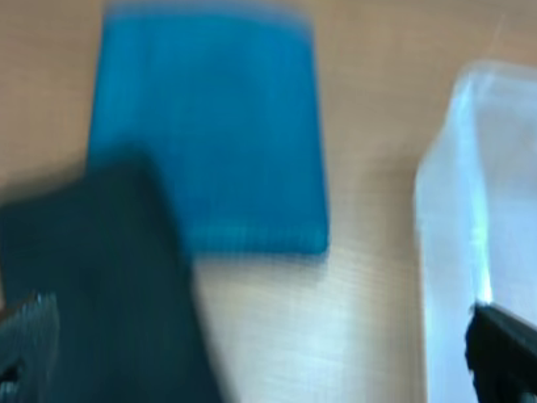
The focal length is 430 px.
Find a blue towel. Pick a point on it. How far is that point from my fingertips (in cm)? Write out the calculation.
Where the fingertips would meet: pixel (256, 318), depth: about 9.5 cm
Blue towel: pixel (208, 80), depth: about 42.7 cm
Forward = object depth - fingertip depth = 42.7 - 9.5 = 33.2 cm
Right of the fingertips: about -5.2 cm
Down from the fingertips: about -12.1 cm
Total distance = sqrt(forward^2 + right^2 + down^2) = sqrt(33.2^2 + (-5.2)^2 + (-12.1)^2) = 35.7 cm
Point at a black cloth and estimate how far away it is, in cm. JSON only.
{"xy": [88, 240], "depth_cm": 32.2}
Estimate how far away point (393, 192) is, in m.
0.45
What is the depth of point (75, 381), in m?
0.30
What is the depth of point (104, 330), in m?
0.31
